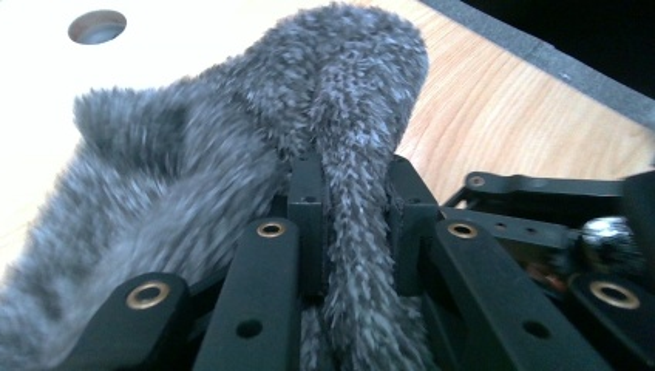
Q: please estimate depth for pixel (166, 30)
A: Roughly 30.1cm.
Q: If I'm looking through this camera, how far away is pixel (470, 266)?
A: Roughly 6.4cm.
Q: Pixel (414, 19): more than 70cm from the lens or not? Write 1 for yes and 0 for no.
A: 0
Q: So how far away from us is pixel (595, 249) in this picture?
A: Roughly 10.9cm.
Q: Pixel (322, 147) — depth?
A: Roughly 10.4cm.
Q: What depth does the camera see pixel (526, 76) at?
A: Roughly 30.4cm.
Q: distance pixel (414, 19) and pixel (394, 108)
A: Roughly 27.1cm.
